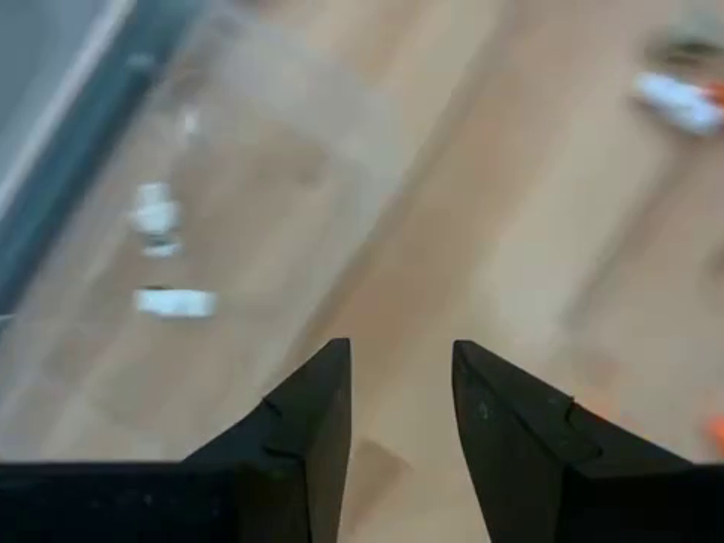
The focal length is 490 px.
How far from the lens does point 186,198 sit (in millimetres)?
241

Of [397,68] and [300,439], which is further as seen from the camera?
[397,68]

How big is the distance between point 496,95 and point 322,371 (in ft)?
0.62

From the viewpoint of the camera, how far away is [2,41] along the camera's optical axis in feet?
0.81

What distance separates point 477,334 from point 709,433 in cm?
11.6

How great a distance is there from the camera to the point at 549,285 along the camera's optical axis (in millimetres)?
230

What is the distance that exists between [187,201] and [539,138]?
0.17m

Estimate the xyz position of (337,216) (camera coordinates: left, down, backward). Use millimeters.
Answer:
(12, -26, -236)

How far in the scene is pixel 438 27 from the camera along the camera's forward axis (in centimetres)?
23.4

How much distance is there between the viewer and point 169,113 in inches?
9.52

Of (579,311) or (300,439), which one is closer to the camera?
(300,439)

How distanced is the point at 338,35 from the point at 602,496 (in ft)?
0.77

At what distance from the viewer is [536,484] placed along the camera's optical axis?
67 millimetres

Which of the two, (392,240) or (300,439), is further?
(392,240)

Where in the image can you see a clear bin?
[8,211]

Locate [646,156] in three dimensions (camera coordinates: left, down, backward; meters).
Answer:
(-0.132, -0.054, -0.227)

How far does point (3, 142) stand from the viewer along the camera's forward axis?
0.25 m

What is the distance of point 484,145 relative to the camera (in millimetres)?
232
